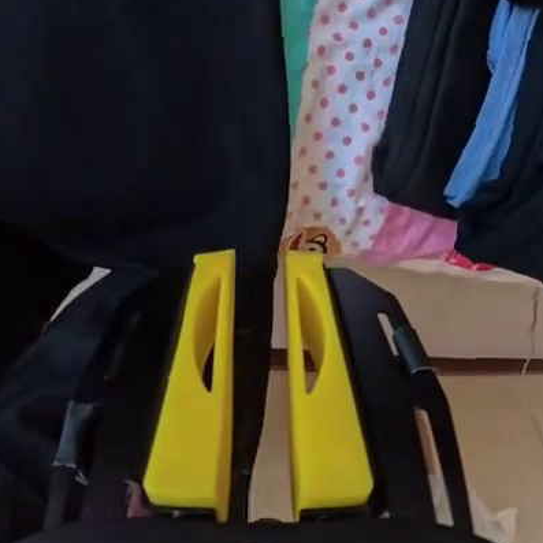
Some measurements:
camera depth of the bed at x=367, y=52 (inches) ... 11.0
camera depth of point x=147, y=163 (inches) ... 11.4
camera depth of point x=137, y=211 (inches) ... 12.3
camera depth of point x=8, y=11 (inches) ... 8.3
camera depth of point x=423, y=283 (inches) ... 49.7
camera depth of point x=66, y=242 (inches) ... 13.2
